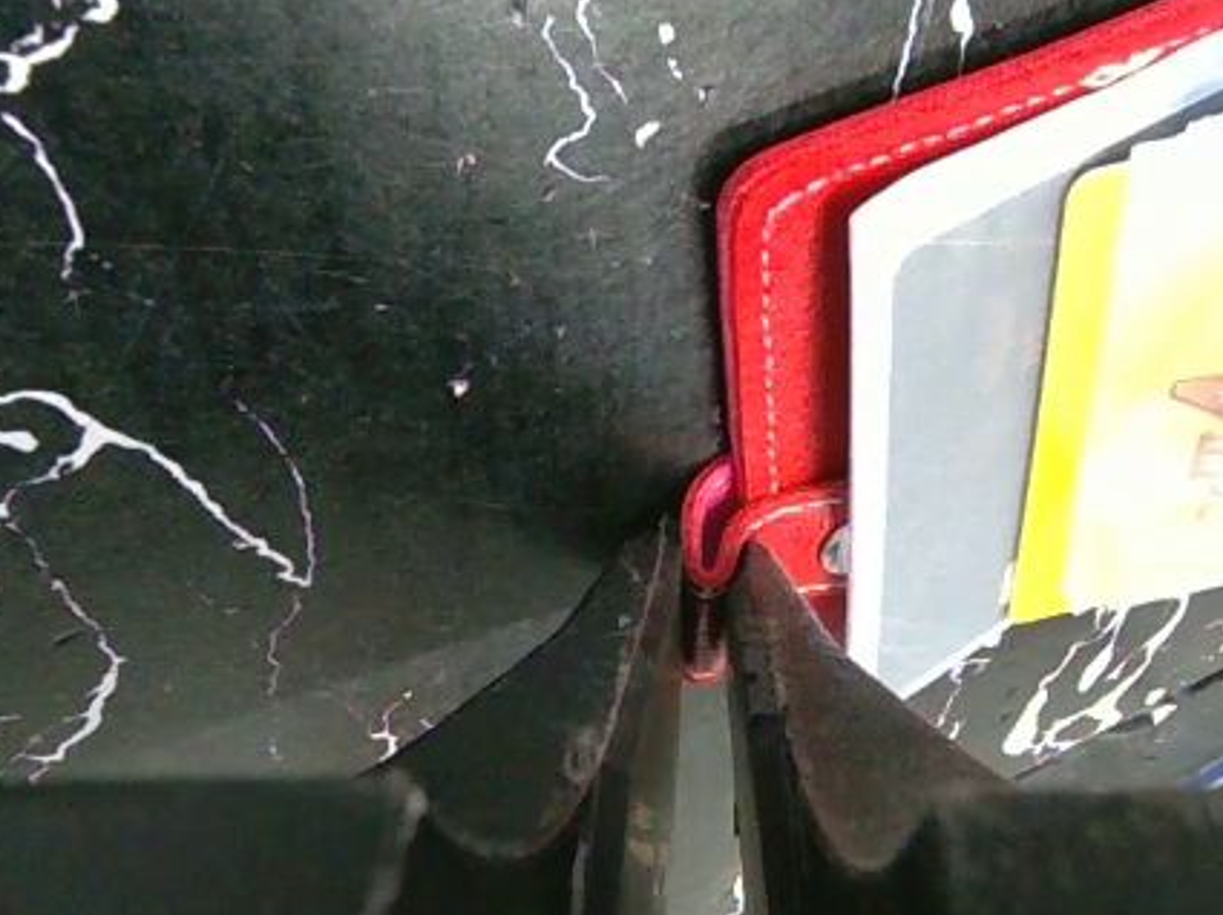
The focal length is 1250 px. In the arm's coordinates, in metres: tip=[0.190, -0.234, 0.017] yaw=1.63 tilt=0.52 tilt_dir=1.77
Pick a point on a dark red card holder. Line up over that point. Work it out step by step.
Dark red card holder: at (769, 496)
Where the gripper would land: (688, 535)
Offset right in the image ~ 0.008 m
Offset up in the image ~ 0.009 m
Image right, in the arm's axes = (cos(yaw), sin(yaw)) = (cos(1.63), sin(1.63)) = (-0.059, 0.998)
Image up, in the arm's axes = (-sin(yaw), cos(yaw)) = (-0.998, -0.059)
Move = offset right * image right + offset up * image up = 0.008 * (-0.059, 0.998) + 0.009 * (-0.998, -0.059) = (-0.009, 0.007) m
New position = tip + move = (0.190, -0.234) + (-0.009, 0.007) = (0.181, -0.227) m
Length of the move = sqrt((-0.009)**2 + 0.007**2) = 0.011 m
Lined up before moving (within 0.02 m)? 0.011 < 0.02, so yes
